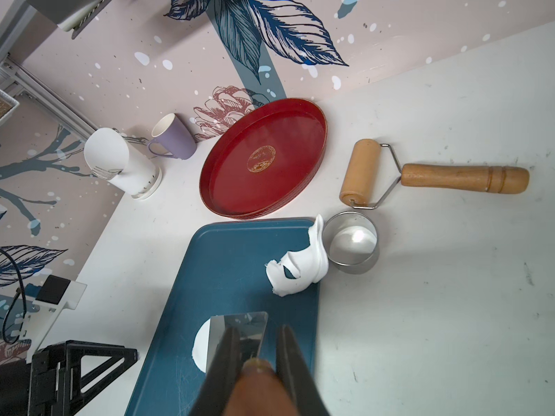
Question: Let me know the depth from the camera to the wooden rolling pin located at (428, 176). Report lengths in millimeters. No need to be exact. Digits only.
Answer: 307

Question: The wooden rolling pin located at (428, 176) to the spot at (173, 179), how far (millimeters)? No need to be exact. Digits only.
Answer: 587

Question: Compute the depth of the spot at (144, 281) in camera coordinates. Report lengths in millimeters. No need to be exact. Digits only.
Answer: 473

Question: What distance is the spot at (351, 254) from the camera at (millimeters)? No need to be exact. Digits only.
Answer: 324

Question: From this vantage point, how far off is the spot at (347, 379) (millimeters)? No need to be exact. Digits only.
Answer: 259

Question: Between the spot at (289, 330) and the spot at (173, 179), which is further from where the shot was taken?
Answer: spot at (173, 179)

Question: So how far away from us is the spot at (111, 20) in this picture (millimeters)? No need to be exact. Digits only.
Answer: 465

